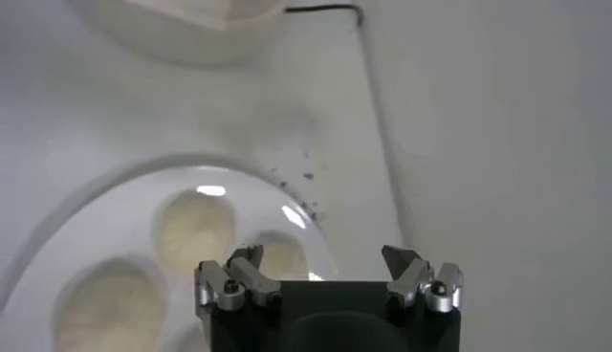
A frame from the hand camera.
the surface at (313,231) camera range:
15.4 in.
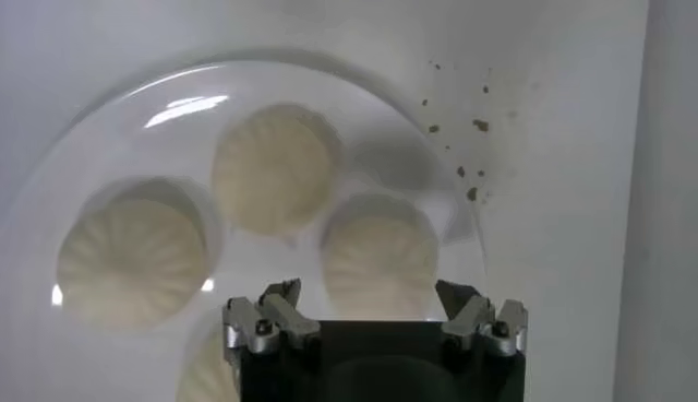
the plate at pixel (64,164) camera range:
8.5 in.
